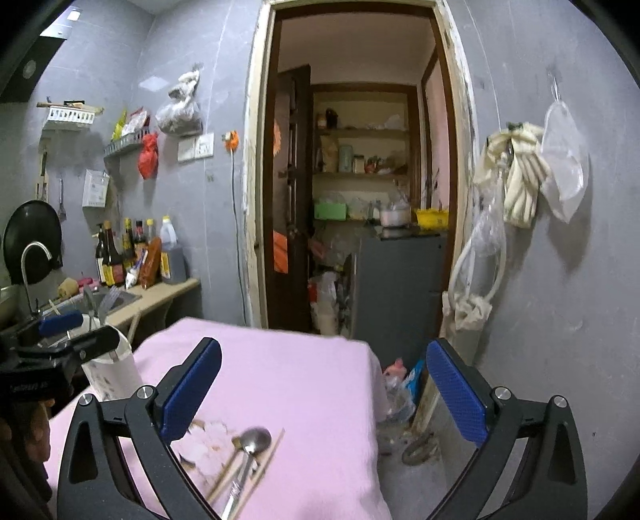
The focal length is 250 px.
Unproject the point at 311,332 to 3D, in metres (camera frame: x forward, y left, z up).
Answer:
(1.861, 0.082, -0.478)

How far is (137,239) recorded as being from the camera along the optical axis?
831mm

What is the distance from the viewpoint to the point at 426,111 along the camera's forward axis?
146.6 centimetres

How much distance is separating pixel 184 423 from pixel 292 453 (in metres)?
0.248

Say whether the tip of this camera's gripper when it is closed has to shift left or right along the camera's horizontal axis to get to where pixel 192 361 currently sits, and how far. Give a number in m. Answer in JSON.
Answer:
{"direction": "left", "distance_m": 0.053}

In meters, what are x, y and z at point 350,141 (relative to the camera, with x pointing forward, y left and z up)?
(1.889, -0.243, 1.094)

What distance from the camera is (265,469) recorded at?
8.43 inches

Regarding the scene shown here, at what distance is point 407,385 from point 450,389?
1.180 metres

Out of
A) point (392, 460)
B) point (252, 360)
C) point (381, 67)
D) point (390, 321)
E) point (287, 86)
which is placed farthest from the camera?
point (381, 67)

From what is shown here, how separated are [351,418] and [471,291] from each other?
59.4cm

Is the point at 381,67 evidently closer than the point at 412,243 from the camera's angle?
No

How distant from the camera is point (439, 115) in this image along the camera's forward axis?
1.217m

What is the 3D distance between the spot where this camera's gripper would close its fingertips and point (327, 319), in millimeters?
1699

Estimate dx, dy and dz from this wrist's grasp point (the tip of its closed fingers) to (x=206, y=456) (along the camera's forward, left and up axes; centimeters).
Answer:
(8.5, 14.4, -19.5)

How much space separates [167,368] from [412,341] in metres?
1.145

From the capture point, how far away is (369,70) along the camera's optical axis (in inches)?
60.64

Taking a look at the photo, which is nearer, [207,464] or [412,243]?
[207,464]

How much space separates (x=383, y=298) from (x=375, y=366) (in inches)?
28.04

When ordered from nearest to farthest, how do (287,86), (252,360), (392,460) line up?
(252,360)
(392,460)
(287,86)

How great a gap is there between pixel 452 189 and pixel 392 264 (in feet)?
1.514

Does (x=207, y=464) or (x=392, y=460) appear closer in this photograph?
(x=207, y=464)

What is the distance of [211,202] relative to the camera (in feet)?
2.604

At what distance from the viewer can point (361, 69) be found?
154.8 cm

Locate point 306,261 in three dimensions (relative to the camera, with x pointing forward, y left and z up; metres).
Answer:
(1.699, 0.104, 0.058)

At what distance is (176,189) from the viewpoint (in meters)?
0.802

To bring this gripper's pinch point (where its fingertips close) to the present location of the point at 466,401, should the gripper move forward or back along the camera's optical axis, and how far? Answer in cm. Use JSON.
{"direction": "back", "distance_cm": 6.1}

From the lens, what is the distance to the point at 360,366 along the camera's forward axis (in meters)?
0.431
